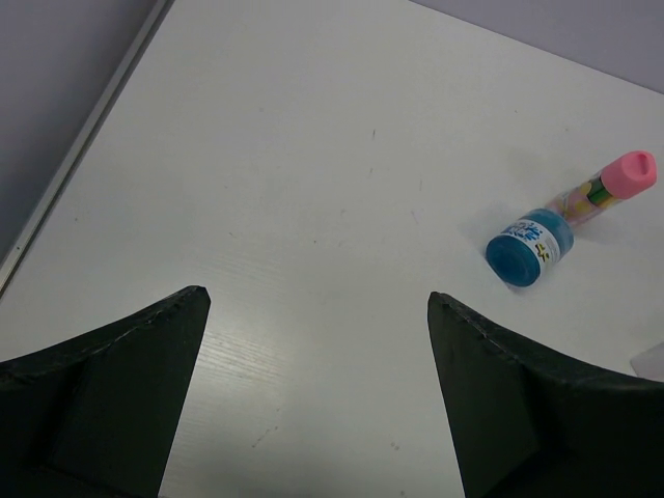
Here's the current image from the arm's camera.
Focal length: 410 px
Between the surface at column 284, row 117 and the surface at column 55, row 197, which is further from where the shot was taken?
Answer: The surface at column 284, row 117 is further away.
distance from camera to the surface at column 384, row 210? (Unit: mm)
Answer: Maybe 475 mm.
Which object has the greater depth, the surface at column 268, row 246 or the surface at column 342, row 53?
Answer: I think the surface at column 342, row 53.
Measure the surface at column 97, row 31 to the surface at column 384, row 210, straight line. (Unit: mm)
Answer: I'd say 396 mm.
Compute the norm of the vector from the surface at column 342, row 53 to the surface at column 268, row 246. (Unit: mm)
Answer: About 298 mm.
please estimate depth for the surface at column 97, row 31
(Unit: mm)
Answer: I'd say 471 mm.
